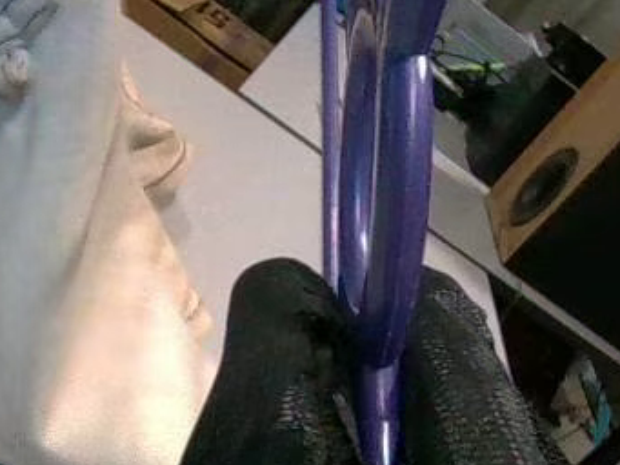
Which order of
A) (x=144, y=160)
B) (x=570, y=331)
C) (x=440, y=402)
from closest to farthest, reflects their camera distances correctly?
(x=440, y=402) < (x=144, y=160) < (x=570, y=331)

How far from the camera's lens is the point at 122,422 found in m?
0.240

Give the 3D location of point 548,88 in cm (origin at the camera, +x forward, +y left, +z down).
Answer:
(99.8, -32.2, -19.5)

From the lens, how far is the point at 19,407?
0.226m

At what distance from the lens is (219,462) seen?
0.203 ft

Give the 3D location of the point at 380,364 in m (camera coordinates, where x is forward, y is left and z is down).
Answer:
(0.073, -0.007, 0.013)

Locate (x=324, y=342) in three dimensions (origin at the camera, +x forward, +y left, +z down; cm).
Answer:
(7.2, -0.1, 1.1)

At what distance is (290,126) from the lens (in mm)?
750

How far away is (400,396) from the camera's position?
72 mm

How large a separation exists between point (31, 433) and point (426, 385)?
7.47 inches

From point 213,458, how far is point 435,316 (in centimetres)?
2.8

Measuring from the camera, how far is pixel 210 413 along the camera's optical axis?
2.67 inches

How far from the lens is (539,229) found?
801mm

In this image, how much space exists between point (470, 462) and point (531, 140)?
101.3 cm

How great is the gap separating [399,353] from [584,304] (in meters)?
0.808

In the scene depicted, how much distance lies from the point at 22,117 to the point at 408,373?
19.8 centimetres

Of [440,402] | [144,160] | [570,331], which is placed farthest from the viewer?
[570,331]

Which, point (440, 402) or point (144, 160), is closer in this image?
point (440, 402)

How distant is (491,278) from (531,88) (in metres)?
0.375

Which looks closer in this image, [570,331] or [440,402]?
[440,402]

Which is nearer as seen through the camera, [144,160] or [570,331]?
[144,160]

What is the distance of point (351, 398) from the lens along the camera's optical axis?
0.233ft

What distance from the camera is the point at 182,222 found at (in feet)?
1.534
